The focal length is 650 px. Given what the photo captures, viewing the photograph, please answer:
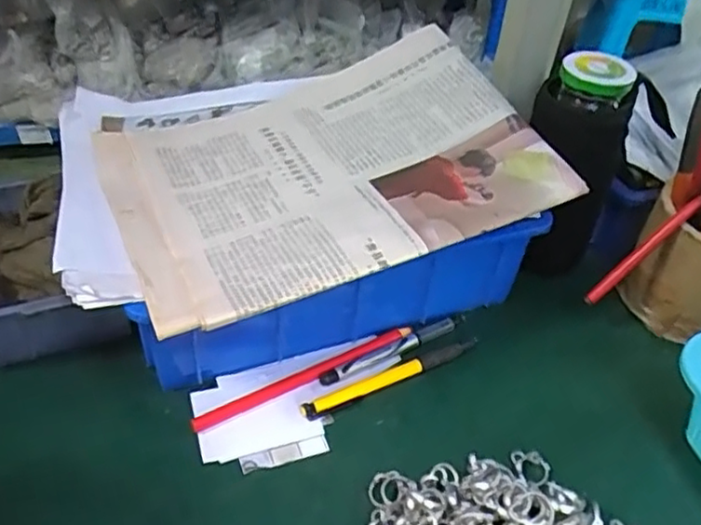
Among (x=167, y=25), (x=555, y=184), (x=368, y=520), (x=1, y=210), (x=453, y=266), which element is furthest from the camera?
(x=167, y=25)

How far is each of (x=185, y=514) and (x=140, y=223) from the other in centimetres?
17.9

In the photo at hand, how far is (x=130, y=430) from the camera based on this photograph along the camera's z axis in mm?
418

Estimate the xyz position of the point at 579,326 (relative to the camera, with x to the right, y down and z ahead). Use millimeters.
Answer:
(175, 49, 500)

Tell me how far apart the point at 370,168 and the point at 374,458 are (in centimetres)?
18.9

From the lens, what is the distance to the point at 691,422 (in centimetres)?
41.2

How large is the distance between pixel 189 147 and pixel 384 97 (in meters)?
0.15

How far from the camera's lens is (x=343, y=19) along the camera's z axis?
1.85 m

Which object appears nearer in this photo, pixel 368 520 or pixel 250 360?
pixel 368 520

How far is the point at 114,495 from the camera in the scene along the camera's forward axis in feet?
1.25

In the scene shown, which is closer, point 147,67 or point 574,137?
point 574,137

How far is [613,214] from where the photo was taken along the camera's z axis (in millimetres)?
520

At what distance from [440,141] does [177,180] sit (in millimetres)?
187

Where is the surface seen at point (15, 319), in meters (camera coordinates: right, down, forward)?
(-0.213, 0.036, 0.411)

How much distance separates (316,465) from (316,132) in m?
0.23

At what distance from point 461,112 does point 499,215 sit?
9.5cm

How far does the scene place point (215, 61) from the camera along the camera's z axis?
7.232 feet

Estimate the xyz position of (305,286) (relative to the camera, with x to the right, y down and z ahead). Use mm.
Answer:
(-25, 13, 363)

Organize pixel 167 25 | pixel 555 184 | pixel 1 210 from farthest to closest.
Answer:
pixel 167 25, pixel 1 210, pixel 555 184

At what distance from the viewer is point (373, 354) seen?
17.79 inches

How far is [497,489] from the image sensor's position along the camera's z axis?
0.35 meters

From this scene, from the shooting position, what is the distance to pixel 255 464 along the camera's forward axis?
15.44 inches

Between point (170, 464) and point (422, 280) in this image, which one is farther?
point (422, 280)
